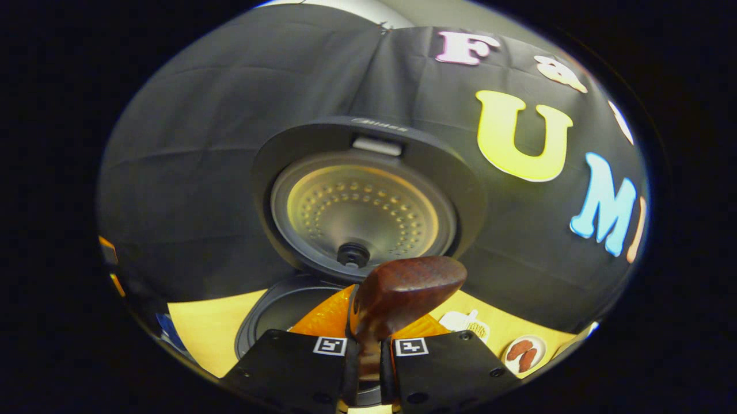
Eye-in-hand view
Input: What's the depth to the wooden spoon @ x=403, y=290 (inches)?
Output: 2.2in from the camera.
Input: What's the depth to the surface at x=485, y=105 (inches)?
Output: 16.1in from the camera.
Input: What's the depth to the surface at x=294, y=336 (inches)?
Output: 2.4in from the camera.
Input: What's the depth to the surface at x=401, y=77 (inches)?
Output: 22.5in from the camera.
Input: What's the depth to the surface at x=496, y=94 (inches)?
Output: 14.5in from the camera.
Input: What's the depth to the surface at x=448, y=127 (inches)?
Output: 20.1in from the camera.
